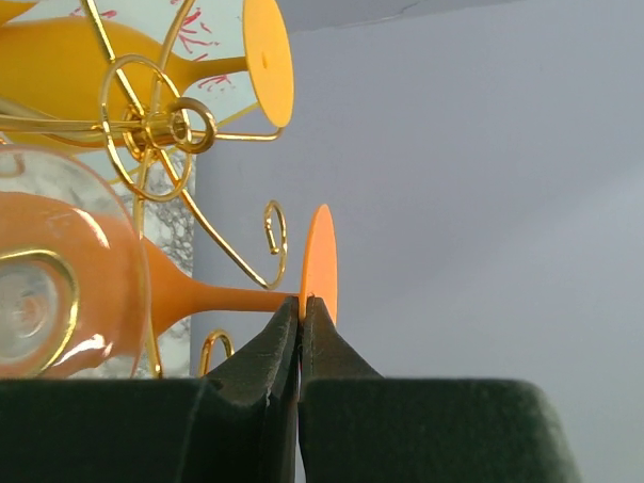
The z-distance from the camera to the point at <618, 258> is 63.3cm.
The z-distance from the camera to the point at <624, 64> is 66.7cm.
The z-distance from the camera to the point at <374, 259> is 74.0cm.
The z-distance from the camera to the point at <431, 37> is 75.8cm.
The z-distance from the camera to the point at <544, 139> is 68.3cm.
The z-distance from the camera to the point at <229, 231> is 81.6cm.
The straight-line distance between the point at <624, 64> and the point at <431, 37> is 31.2cm.
